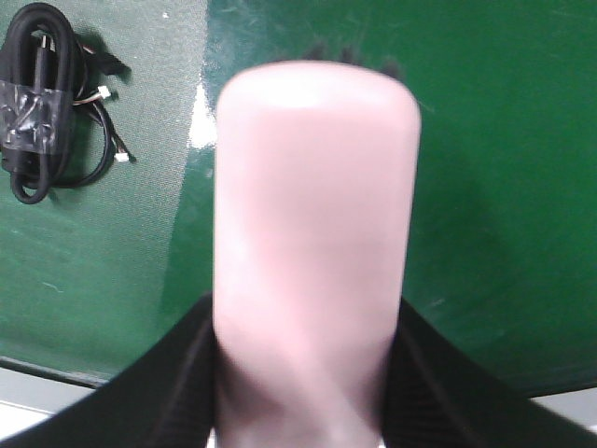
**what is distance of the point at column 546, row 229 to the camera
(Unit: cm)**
26.8 cm

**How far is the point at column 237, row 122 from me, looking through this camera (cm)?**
8.9 cm

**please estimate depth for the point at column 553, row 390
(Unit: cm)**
27.4 cm

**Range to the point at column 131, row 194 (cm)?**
28.0 cm

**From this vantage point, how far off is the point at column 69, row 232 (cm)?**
28.6 cm

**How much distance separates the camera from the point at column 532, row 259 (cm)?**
27.2 cm

